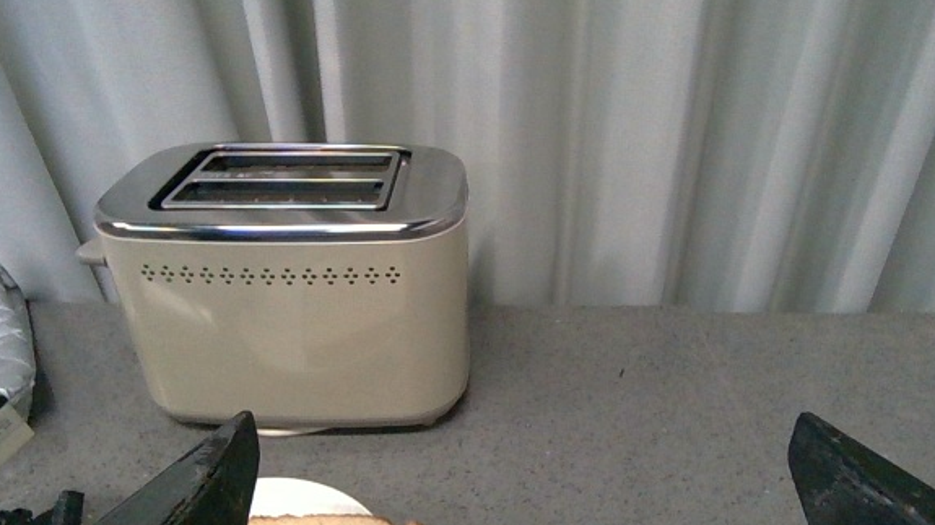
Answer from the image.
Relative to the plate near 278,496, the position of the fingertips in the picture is higher.
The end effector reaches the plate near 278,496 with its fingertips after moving 125 millimeters to the left, 261 millimeters down and 219 millimeters forward.
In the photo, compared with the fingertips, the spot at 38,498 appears lower.
